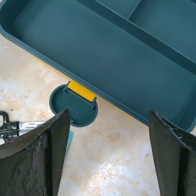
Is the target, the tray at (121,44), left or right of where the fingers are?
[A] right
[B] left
[A] right
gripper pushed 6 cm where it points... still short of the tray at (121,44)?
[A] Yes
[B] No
[A] Yes
